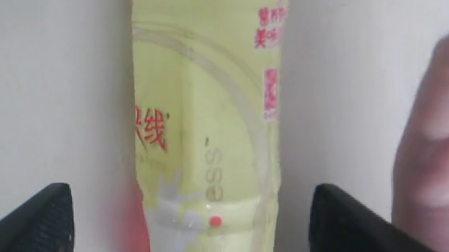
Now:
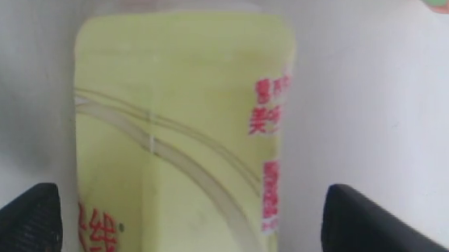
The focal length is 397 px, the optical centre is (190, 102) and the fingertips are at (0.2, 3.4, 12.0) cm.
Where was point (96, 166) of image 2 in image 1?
[148, 77]
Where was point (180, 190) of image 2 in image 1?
[207, 85]
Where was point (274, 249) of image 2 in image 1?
[272, 132]
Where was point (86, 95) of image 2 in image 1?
[141, 26]
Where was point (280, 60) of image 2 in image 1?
out of view
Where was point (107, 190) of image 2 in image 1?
[157, 91]
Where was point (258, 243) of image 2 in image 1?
[261, 127]
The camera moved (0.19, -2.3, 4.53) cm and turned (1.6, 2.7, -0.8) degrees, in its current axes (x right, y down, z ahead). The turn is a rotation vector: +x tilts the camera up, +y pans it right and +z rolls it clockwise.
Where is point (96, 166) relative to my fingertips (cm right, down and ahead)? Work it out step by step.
Match in image 1: (148, 77)
Lens distortion: small
With the camera's turn undone = (148, 77) rotated by (-1.6, -2.7, 0.8) degrees = (129, 87)
Shift in y = 87 - 166 = -79 px
Pixels from centre = 87 - 102 = -15 px
Depth = (focal length * move down - pixels from centre * move ahead) / shift = (397 * (-2.3) - (-15) * 4.53) / (-79) = (-913.1 - (-67.95)) / (-79) = -845.15 / (-79) = 10.7 cm
Right of the camera = (x - centre x) * depth / focal length = (96 - 190) * 10.7 / 397 = -2.5 cm
Down from the camera = (y - centre y) * depth / focal length = (166 - 102) * 10.7 / 397 = 1.7 cm
From the fingertips = (right, down, depth) - fingertips = (-2.5, 1.7, 10.7) - (0.2, 3.4, 12.0) = (-2.7, -1.7, -1.3) cm
Between the fingers? no
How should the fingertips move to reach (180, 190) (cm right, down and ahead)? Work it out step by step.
Match in image 1: (207, 85)
Lens distortion: small
With the camera's turn undone = (207, 85) rotated by (-1.6, -2.7, 0.8) degrees = (188, 96)
Shift in y = 96 - 190 = -94 px
Pixels from centre = 96 - 102 = -6 px
Depth = (focal length * move down - pixels from centre * move ahead) / shift = (397 * (-2.3) - (-6) * 4.53) / (-94) = (-913.1 - (-27.18)) / (-94) = -885.92 / (-94) = 9.4 cm
Right of the camera = (x - centre x) * depth / focal length = (180 - 190) * 9.4 / 397 = -0.2 cm
Down from the camera = (y - centre y) * depth / focal length = (190 - 102) * 9.4 / 397 = 2.1 cm
From the fingertips = (right, down, depth) - fingertips = (-0.2, 2.1, 9.4) - (0.2, 3.4, 12.0) = (-0.4, -1.3, -2.6) cm
Between the fingers? no
